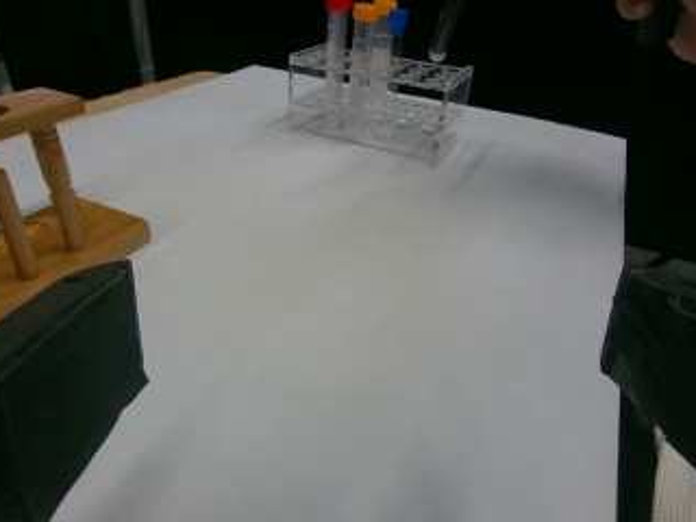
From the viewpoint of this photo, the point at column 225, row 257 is eleven inches away.
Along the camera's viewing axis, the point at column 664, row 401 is three inches out.
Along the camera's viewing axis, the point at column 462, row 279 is eleven inches out.
